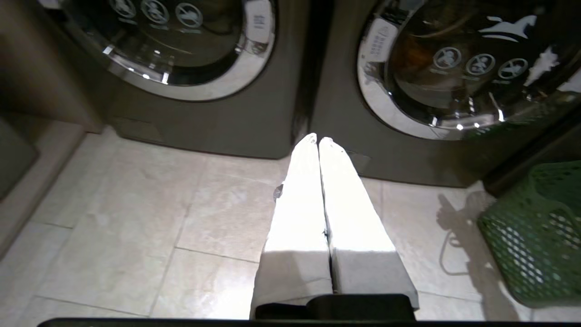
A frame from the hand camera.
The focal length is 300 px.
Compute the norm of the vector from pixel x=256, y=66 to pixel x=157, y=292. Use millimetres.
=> 722 millimetres.
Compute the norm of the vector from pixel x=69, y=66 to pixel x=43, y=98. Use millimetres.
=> 233 millimetres.
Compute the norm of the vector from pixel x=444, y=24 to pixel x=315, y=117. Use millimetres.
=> 422 millimetres.
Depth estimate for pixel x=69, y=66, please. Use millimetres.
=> 928 millimetres.
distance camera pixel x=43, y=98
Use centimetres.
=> 105.2 centimetres.
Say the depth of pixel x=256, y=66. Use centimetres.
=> 77.0 centimetres.
